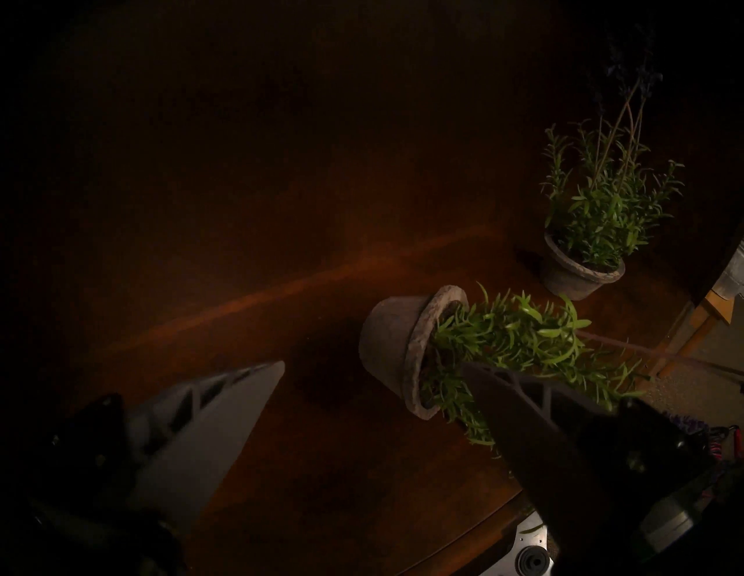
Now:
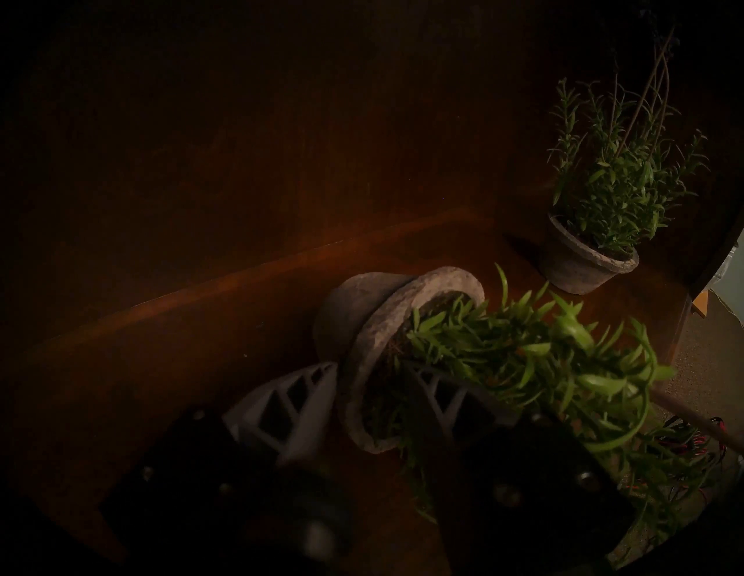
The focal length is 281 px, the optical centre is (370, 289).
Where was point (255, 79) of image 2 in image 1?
[318, 148]
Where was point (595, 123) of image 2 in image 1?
[584, 157]
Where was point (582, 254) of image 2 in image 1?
[568, 268]
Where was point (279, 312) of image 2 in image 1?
[332, 309]
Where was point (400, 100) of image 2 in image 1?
[421, 150]
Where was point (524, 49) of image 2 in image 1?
[528, 92]
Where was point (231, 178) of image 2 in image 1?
[301, 215]
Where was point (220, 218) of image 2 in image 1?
[292, 242]
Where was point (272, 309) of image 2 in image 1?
[326, 306]
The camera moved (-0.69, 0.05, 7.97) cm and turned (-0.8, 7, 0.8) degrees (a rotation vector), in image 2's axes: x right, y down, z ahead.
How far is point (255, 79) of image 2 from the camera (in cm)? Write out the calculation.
Match in image 1: (318, 148)
Lens distortion: too large to triangulate
Depth ≈ 15.2 cm
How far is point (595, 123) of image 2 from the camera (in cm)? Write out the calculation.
Match in image 1: (584, 157)
Lens distortion: too large to triangulate
Depth ≈ 20.8 cm
